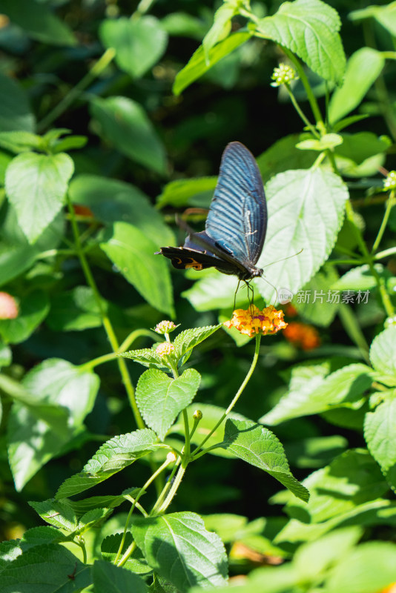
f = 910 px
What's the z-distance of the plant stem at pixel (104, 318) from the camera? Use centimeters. 50.5
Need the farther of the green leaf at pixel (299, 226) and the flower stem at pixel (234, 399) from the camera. green leaf
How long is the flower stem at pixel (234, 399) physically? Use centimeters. 6.1
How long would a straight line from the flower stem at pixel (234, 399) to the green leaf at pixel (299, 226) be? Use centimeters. 11.6
